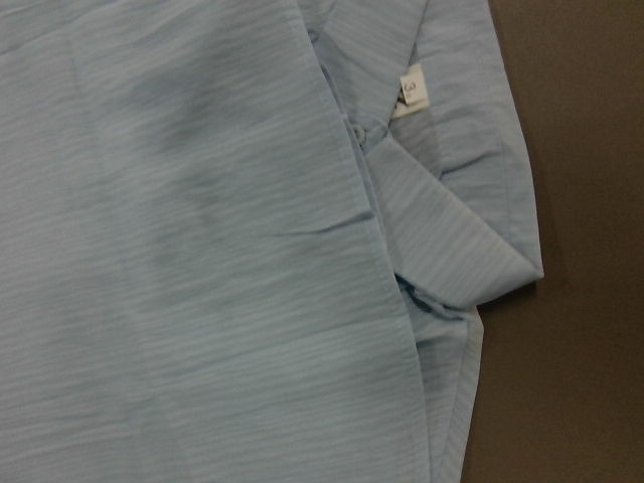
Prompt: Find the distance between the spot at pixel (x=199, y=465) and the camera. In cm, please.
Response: 27.1 cm or so.

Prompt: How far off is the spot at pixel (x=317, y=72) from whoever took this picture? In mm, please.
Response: Somewhere near 258 mm.

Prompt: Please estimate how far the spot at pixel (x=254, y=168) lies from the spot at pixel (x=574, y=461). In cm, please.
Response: Estimated: 22.5 cm.

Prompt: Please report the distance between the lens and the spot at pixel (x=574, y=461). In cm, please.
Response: The depth is 22.9 cm.

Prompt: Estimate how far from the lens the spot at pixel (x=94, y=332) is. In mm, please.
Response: Depth: 290 mm.

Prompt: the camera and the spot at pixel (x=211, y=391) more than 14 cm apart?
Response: yes

